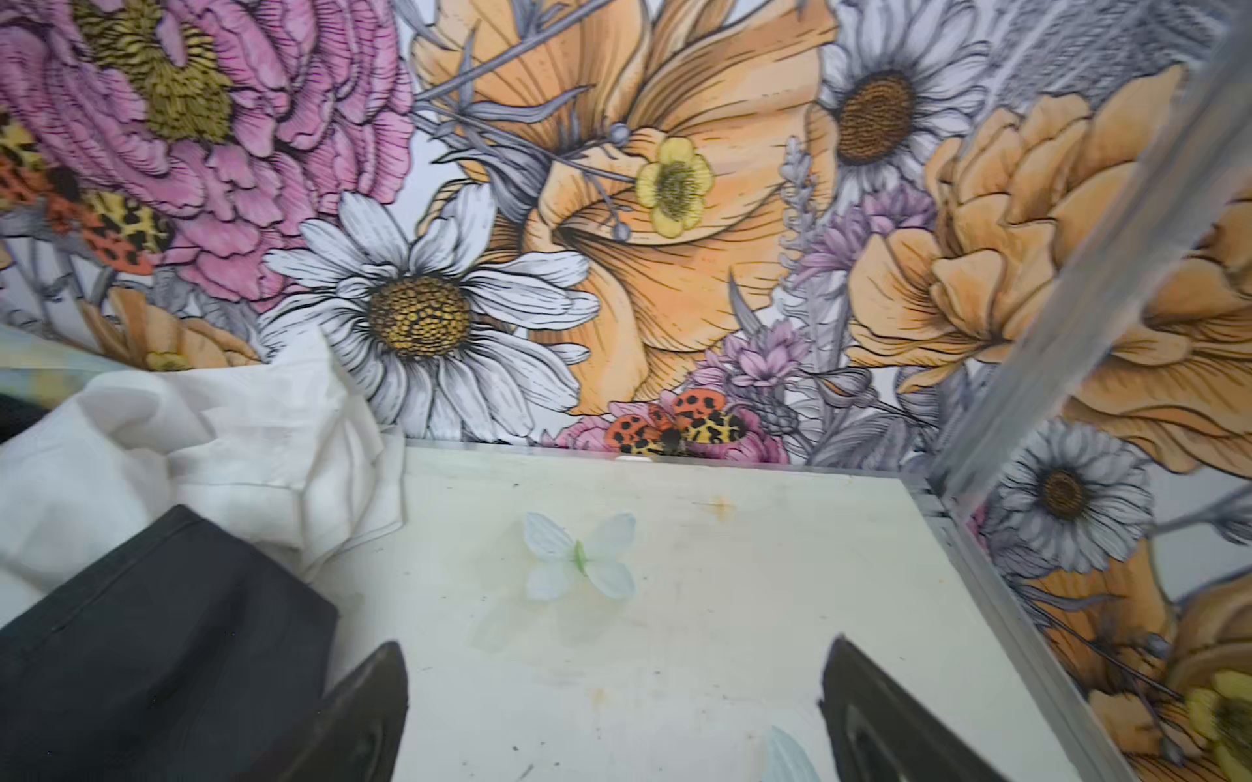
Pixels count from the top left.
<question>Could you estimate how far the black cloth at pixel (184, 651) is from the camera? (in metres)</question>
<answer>0.229 meters</answer>
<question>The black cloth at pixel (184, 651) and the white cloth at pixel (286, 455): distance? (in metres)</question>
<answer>0.142 meters</answer>
